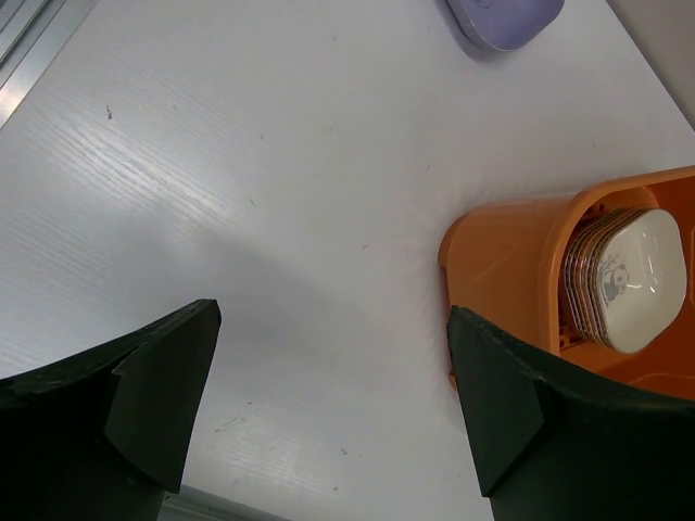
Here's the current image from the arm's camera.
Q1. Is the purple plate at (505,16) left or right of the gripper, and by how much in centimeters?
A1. right by 17.0

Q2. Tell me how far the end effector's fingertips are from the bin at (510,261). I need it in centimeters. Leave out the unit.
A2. 23.9

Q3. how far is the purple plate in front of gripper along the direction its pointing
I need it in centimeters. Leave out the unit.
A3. 40.6

